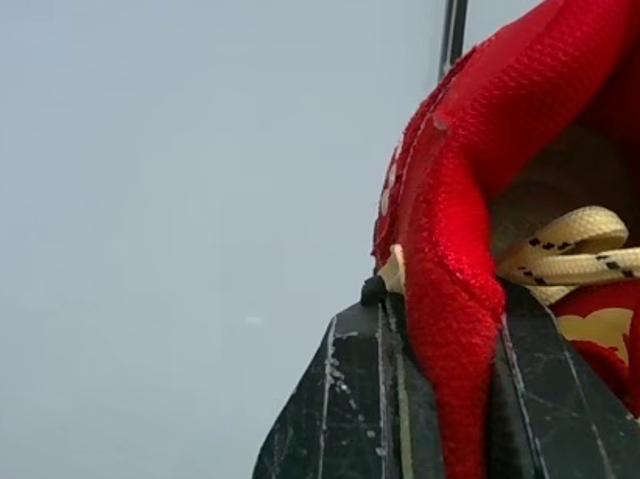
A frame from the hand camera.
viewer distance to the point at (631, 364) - 76 mm
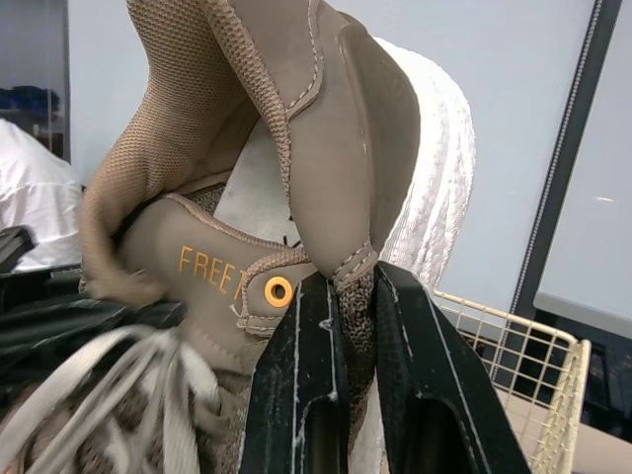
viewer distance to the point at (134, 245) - 137 mm
